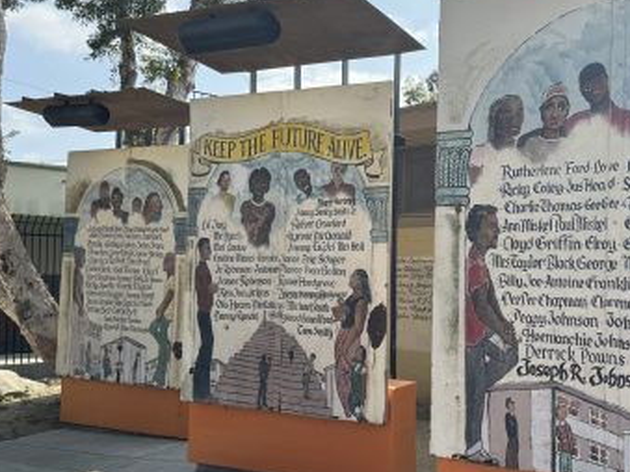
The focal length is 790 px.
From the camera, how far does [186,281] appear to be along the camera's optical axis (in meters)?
6.95

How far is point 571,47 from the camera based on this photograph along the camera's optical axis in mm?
4233

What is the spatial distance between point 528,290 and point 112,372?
5.33 m

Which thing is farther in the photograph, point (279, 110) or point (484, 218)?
point (279, 110)

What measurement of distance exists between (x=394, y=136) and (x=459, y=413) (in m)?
2.24

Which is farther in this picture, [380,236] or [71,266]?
[71,266]

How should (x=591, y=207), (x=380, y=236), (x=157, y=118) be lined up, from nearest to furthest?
(x=591, y=207)
(x=380, y=236)
(x=157, y=118)

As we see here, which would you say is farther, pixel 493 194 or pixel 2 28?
pixel 2 28

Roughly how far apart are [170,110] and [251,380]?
3150 millimetres

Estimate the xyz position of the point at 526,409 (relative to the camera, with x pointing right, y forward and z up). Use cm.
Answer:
(118, 429, -97)

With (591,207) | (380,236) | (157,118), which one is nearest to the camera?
(591,207)

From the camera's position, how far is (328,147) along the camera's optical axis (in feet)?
20.1

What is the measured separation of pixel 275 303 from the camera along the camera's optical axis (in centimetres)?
631

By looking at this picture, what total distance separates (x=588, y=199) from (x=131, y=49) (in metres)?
9.81

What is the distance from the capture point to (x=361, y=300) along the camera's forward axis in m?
5.90

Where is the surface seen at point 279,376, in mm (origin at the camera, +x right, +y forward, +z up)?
(-275, 6268, -1113)

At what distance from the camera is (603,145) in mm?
4103

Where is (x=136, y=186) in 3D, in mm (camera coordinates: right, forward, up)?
(-1816, 8236, 503)

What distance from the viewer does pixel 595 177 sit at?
412 centimetres

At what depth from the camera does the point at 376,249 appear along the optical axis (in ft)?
19.2

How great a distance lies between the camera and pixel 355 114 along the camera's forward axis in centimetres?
603

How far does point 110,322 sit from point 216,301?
217 centimetres

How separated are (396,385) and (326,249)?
1192 millimetres
